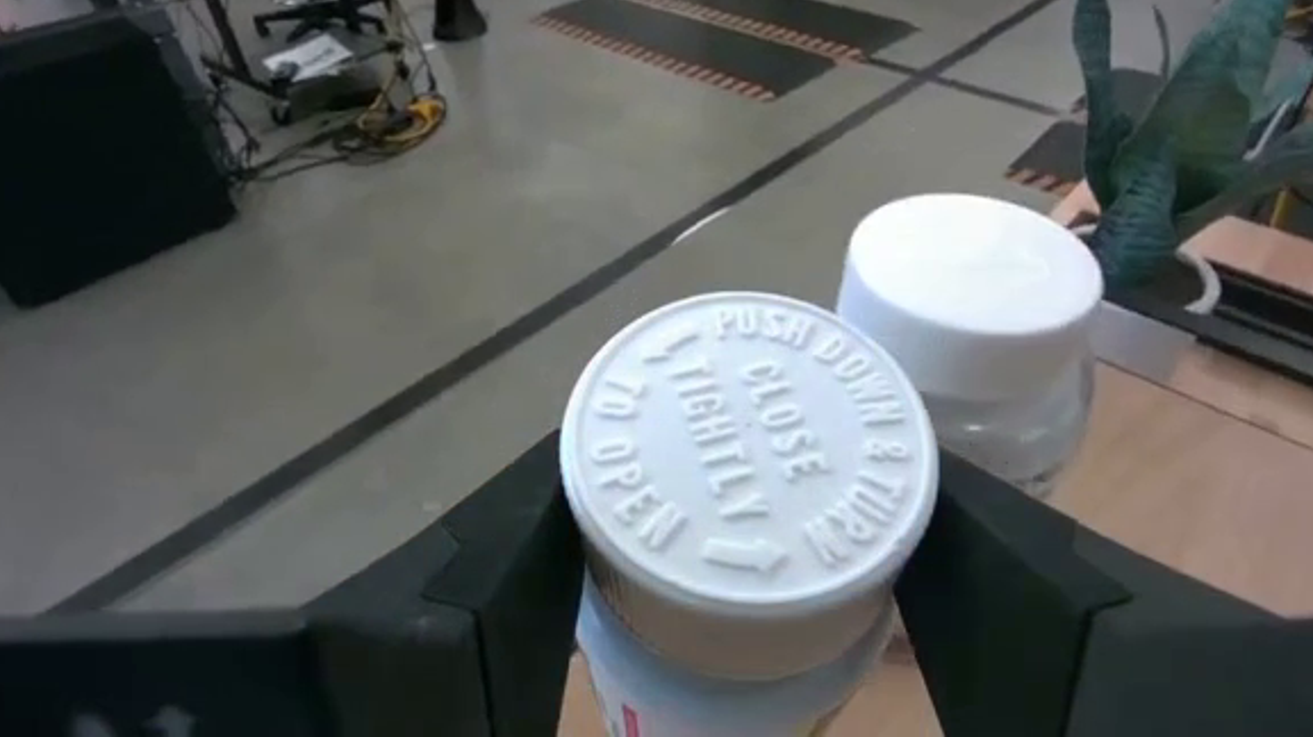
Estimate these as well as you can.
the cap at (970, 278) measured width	4.4 cm.
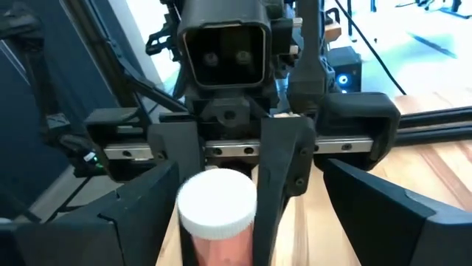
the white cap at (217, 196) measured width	2.6 cm.
